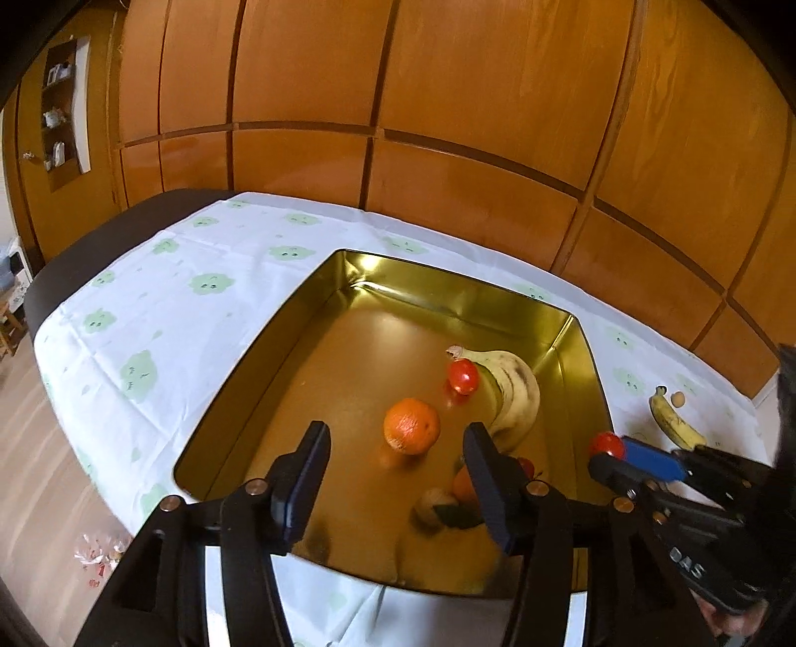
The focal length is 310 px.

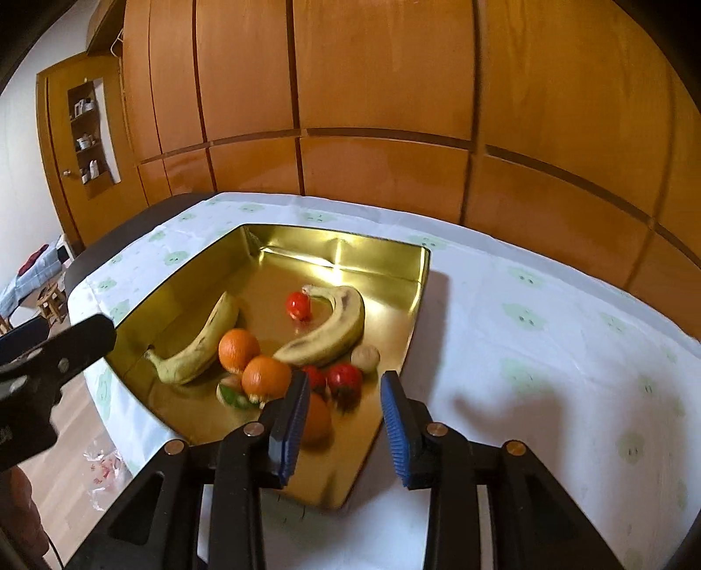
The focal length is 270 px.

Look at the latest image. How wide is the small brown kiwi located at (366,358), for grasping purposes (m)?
The small brown kiwi located at (366,358) is roughly 0.025 metres across.
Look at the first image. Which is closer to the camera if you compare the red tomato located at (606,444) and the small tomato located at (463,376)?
Between the red tomato located at (606,444) and the small tomato located at (463,376), the one that comes first in depth is the red tomato.
